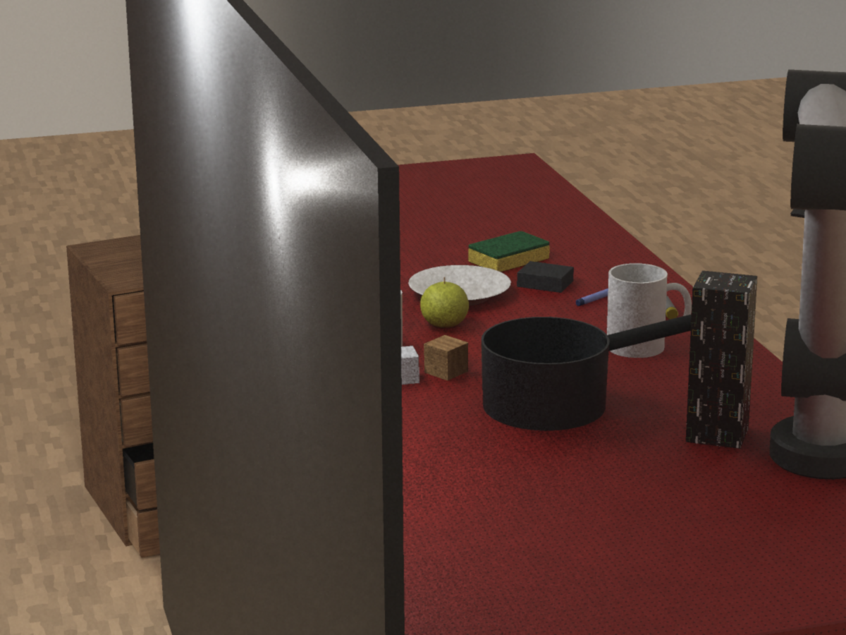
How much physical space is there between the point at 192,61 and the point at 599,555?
3.226 ft

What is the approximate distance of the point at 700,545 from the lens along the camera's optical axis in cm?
226.0

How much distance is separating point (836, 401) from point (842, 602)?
345 mm

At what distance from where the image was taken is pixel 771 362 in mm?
2772

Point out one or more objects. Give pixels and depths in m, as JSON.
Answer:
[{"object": "block", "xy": [446, 357], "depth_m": 2.707}, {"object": "mug", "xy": [639, 303], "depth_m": 2.761}]

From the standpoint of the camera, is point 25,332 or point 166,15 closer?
point 166,15

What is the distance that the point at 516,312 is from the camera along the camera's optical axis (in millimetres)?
2960

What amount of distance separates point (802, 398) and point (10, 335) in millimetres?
3254

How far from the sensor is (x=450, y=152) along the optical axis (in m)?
6.873

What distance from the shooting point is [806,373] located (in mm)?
2387

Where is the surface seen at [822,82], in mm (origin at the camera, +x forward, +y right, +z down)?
(2650, 540, -317)

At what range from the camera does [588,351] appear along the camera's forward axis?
2.664 meters

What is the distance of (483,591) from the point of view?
216.2 cm

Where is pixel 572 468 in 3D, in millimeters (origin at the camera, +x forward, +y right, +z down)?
(2454, 187, 188)

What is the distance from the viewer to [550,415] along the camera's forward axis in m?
2.551

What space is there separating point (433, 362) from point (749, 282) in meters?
0.487

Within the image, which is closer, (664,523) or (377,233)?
(377,233)

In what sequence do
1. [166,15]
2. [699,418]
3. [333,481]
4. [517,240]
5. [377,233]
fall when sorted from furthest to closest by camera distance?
[517,240] → [166,15] → [699,418] → [333,481] → [377,233]
